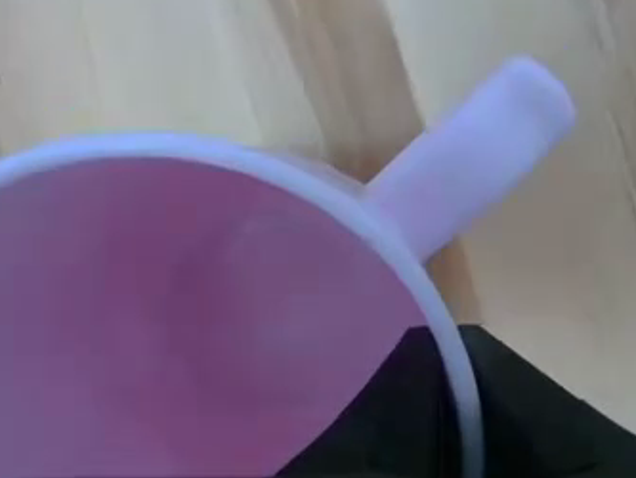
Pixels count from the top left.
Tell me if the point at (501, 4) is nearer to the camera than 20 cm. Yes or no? Yes
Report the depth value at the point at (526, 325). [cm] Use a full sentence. The distance from the camera to the point at (526, 325) comes out to 16.0 cm.
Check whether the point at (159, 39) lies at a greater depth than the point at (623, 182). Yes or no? Yes
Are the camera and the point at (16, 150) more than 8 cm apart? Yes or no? Yes
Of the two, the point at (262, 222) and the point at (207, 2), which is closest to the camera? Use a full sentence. The point at (262, 222) and the point at (207, 2) differ in depth, and the closer of them is the point at (262, 222).
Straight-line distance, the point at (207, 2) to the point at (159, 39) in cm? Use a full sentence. The actual distance between the point at (207, 2) and the point at (159, 39) is close to 1.8 cm.
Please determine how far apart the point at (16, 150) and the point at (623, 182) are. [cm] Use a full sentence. From the point at (16, 150) to the point at (623, 182) it is 17.7 cm.
